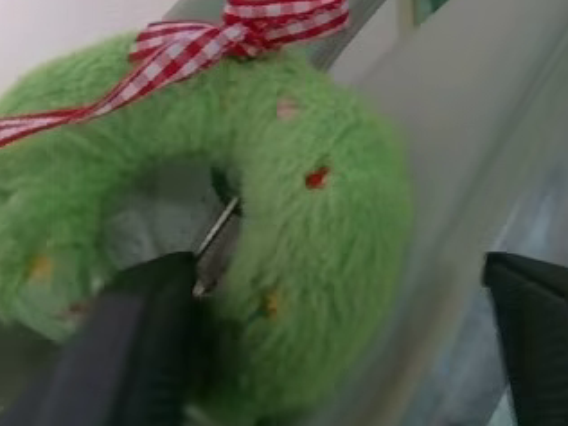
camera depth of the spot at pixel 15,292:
0.10 meters.
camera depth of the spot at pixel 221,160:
0.10 meters.
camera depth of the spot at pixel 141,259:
0.10 meters.
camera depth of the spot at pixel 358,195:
0.09 meters.
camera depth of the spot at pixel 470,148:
0.11 meters.
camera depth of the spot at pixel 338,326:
0.09 meters.
